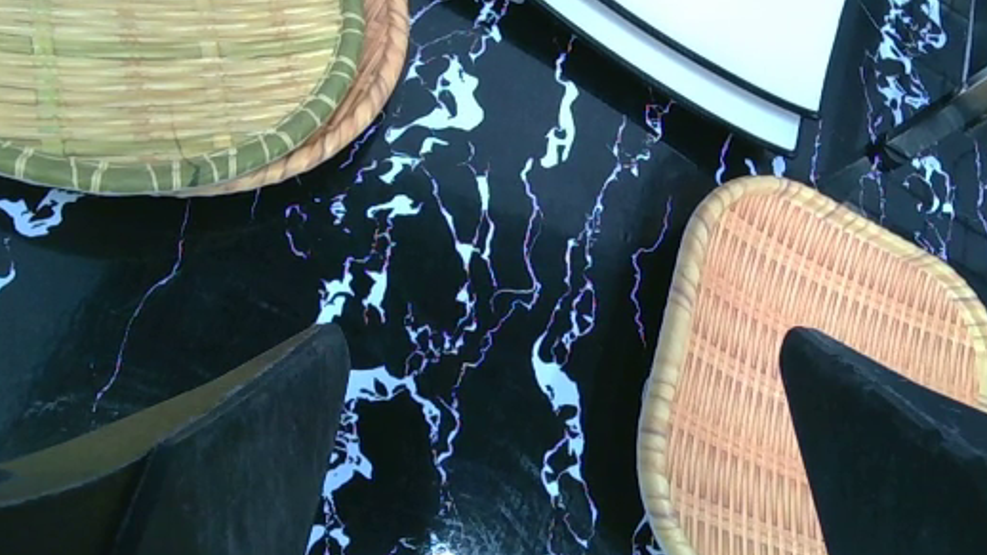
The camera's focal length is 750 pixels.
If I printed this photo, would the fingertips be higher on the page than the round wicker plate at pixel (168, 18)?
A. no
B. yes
A
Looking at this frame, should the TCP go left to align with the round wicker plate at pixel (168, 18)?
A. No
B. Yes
B
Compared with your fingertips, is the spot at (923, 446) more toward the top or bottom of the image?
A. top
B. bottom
B
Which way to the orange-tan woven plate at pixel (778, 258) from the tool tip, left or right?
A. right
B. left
A
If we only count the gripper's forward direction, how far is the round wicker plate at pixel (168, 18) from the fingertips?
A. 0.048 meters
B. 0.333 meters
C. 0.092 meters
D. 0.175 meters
D
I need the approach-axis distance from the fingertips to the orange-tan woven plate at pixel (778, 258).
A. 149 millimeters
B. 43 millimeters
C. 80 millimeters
A
